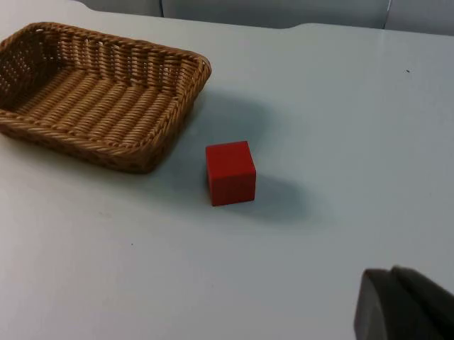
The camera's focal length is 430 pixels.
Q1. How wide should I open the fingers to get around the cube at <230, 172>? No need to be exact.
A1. 5 centimeters

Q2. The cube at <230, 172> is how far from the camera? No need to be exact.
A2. 46 centimeters

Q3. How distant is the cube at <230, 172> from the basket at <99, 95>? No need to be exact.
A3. 27 centimeters

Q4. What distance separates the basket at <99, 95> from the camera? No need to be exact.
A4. 62 centimeters

